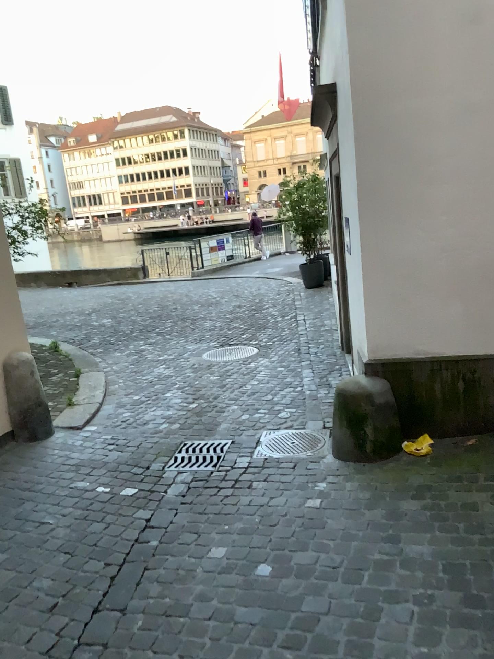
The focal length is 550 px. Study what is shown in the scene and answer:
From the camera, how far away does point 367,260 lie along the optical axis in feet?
11.3

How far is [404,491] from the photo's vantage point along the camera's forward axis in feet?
9.64

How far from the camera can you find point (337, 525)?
8.86ft

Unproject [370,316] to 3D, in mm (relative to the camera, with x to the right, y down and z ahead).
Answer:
(805, -36, 3537)

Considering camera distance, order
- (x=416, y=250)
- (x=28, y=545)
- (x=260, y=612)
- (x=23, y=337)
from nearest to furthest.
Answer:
(x=260, y=612), (x=28, y=545), (x=416, y=250), (x=23, y=337)

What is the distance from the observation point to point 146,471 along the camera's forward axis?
3.71 meters

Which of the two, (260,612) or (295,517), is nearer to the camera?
(260,612)

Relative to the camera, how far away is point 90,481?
3.55 metres

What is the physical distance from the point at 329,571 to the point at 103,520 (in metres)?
1.36

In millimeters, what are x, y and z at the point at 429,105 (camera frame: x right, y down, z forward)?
(1070, -1261, 3189)

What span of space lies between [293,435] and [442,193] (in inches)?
79.8

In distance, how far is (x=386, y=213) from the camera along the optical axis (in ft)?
11.1

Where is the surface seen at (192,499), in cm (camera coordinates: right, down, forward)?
(-31, 105, 324)

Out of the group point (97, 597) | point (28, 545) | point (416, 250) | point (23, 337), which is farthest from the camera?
point (23, 337)

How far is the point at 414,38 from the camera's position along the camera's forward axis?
10.3ft

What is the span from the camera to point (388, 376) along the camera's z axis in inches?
142

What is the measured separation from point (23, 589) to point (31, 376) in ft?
7.14

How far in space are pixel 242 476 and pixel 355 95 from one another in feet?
8.03

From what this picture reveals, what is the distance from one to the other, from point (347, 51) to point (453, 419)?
93.6 inches

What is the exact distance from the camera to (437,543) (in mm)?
2418

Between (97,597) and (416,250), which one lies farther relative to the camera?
(416,250)

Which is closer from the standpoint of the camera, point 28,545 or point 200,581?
point 200,581

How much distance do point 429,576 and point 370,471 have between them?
1.08 m
